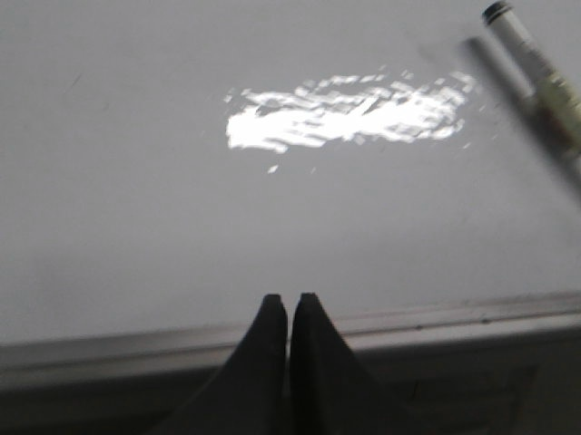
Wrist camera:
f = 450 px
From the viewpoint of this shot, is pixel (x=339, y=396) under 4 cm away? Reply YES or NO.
NO

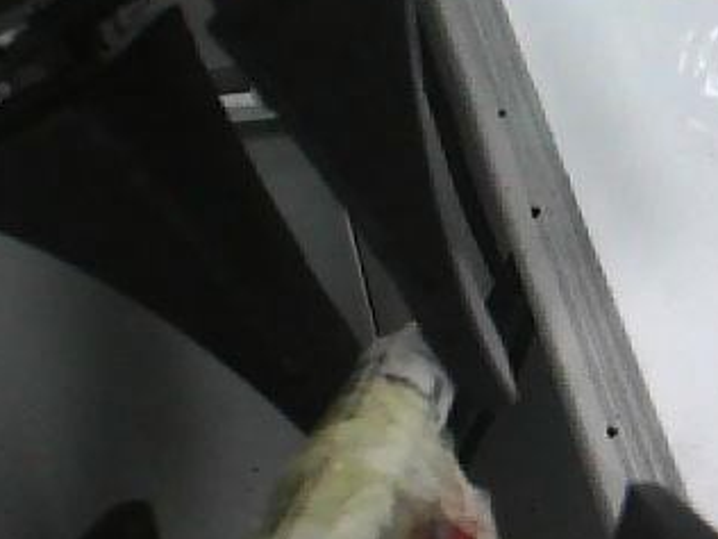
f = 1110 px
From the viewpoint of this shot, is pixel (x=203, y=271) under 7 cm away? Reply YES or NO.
NO

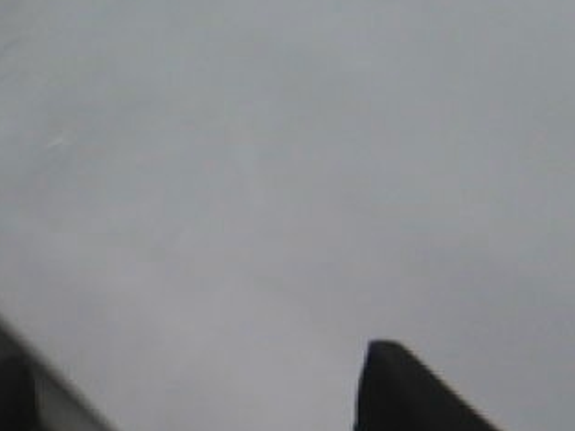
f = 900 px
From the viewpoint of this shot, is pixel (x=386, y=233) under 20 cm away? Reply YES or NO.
NO

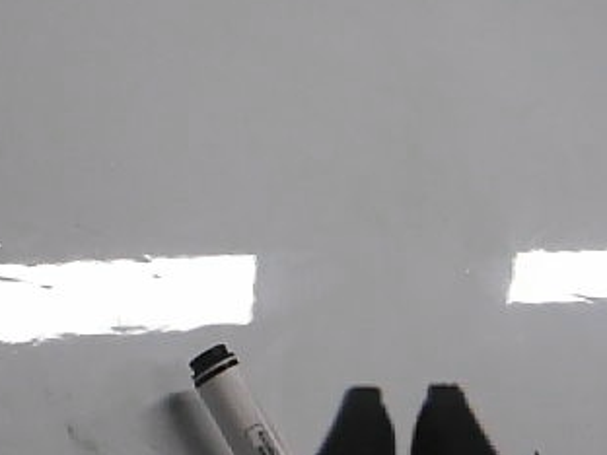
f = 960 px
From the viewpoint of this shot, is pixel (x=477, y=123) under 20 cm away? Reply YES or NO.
NO

